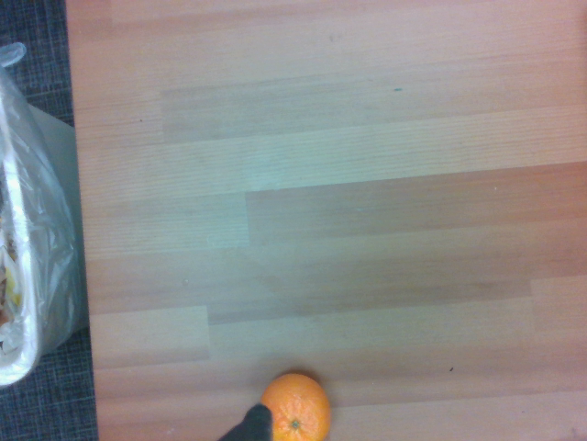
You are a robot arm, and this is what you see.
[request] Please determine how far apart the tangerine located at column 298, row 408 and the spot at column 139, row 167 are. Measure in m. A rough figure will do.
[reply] 0.21 metres
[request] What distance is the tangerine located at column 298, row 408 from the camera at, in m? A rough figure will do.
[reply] 0.38 metres
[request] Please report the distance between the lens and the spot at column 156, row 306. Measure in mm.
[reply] 413 millimetres
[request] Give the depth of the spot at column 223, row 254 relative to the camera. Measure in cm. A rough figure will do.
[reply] 41 centimetres
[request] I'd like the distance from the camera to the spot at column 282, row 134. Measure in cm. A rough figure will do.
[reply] 41 centimetres
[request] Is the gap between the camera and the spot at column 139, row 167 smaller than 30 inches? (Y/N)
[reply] Y
